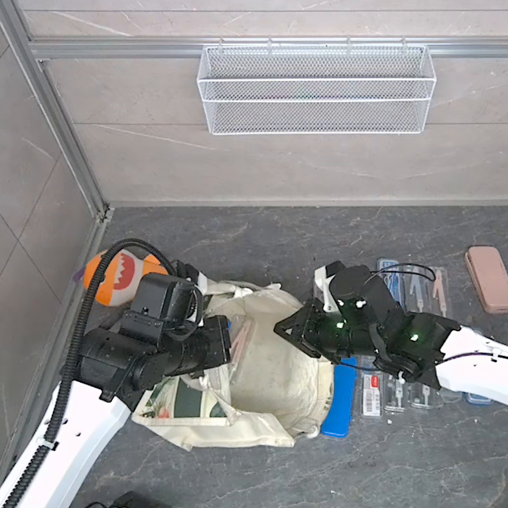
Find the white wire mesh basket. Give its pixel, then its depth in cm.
(349, 82), 92.5 cm
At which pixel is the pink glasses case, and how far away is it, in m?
(497, 292), 1.044 m
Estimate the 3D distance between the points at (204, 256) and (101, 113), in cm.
38.9
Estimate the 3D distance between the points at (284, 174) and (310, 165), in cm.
6.8
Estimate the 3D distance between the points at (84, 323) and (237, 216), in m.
0.73
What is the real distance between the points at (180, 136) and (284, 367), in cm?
57.8
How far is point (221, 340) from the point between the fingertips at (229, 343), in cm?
11.0
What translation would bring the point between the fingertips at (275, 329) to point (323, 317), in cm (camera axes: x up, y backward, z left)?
3.0, 7.6, -7.4
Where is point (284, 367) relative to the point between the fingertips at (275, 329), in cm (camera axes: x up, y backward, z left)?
-9.1, -12.4, -0.7
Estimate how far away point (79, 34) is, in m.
0.93
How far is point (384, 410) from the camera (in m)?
0.89
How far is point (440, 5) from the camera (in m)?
0.89
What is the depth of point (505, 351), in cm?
53.2
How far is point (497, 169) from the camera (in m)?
1.19
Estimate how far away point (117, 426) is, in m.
0.48
